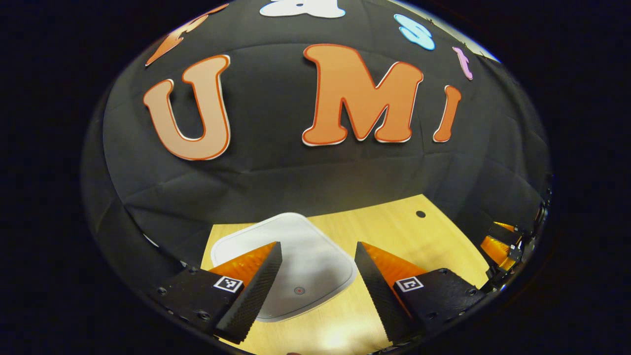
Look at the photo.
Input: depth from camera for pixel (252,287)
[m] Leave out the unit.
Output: 0.070
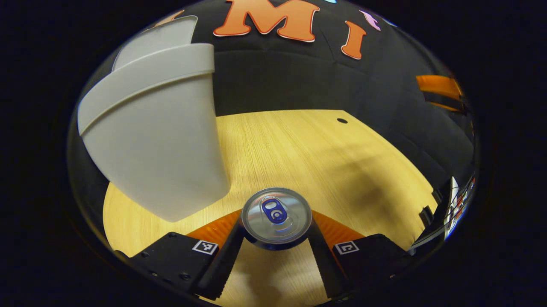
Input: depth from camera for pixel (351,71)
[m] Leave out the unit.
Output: 0.492
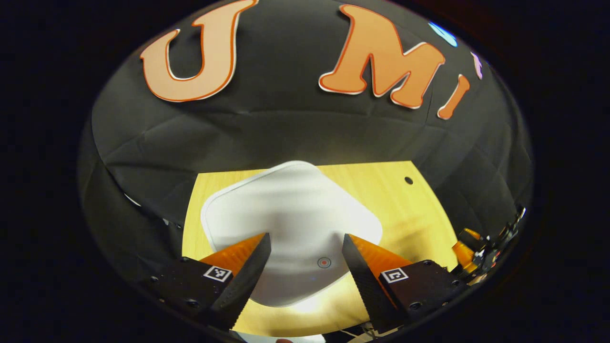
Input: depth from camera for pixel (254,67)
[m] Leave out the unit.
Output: 0.223
